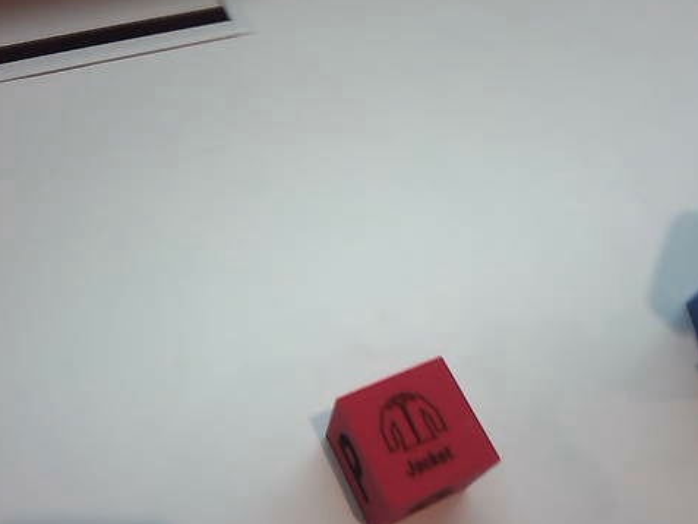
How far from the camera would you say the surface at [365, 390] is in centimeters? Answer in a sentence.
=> The camera sees the surface at [365, 390] at a depth of 27 cm.
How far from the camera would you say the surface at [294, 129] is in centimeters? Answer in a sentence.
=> The camera sees the surface at [294, 129] at a depth of 41 cm.
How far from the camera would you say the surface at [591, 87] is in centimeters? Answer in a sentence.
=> The camera sees the surface at [591, 87] at a depth of 47 cm.
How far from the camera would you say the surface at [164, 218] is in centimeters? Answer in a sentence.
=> The camera sees the surface at [164, 218] at a depth of 37 cm.
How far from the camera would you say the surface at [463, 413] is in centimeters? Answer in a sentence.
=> The camera sees the surface at [463, 413] at a depth of 27 cm.
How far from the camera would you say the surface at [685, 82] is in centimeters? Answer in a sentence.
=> The camera sees the surface at [685, 82] at a depth of 48 cm.
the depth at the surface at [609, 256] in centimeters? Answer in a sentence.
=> Relative to the camera, the surface at [609, 256] sits at a depth of 39 cm.
